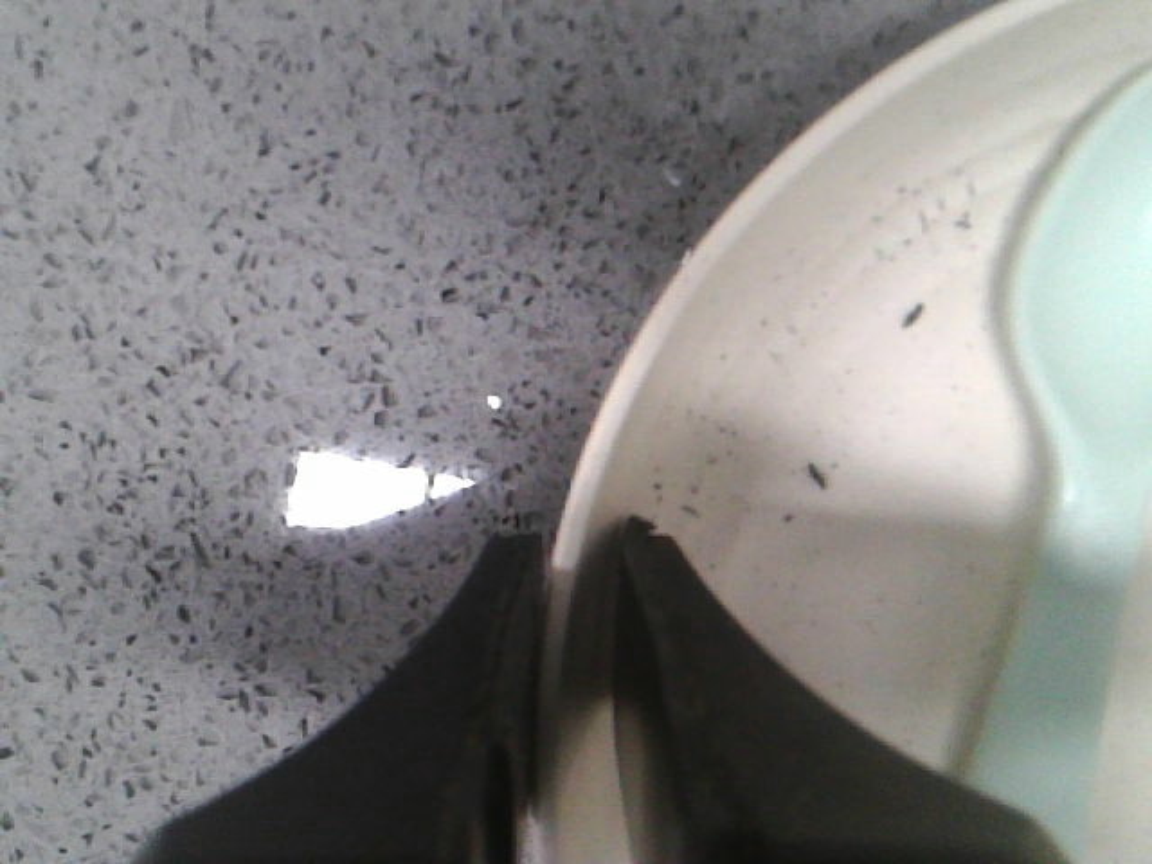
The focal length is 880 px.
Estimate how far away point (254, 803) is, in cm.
6.3
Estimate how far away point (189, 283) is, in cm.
13.6
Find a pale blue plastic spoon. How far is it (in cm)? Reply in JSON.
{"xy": [1077, 305], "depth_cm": 13.1}
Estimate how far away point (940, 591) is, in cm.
13.7
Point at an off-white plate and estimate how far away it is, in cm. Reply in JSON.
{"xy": [821, 341], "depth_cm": 13.3}
